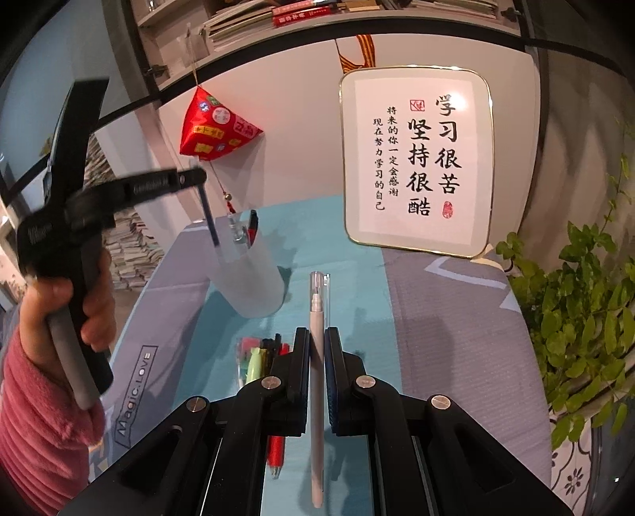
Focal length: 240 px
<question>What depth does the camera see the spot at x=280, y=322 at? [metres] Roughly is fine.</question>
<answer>0.27 m.</answer>
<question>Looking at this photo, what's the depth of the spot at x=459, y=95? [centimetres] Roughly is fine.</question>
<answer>Its depth is about 19 cm.</answer>
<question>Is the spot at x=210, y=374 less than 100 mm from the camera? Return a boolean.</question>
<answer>False</answer>
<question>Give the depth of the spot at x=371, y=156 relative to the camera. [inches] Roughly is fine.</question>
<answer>It's about 11 in away.</answer>
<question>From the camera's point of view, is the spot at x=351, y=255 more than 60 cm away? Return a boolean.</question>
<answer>False</answer>
